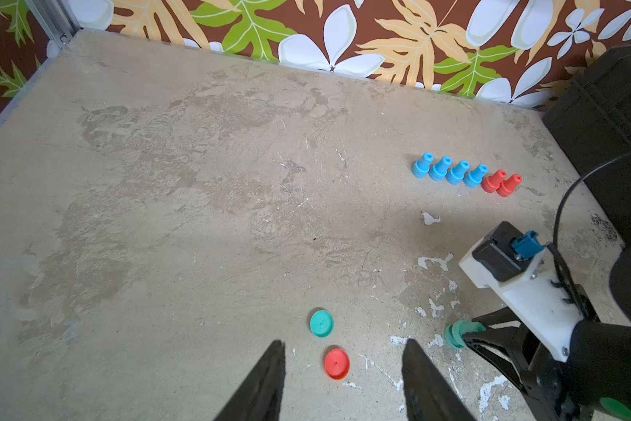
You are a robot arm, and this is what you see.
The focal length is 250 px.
From the jaws, how far left or right is the teal cap at column 321, row 322? No need to be exact. Answer: 0.03m left
I want to know the distance between the gripper fingertips and the red cap at column 336, row 363. No need to be exact. Answer: 0.19m
What forward distance along the gripper's axis separates the fingertips from the held stamp? No need to be exact. Answer: 0.13m
Lateral offset direction of the held stamp relative to the TCP: left or right? Answer: right
So how far away from us is the teal cap at column 321, row 322 in this picture? No need to be exact. Answer: 0.27m
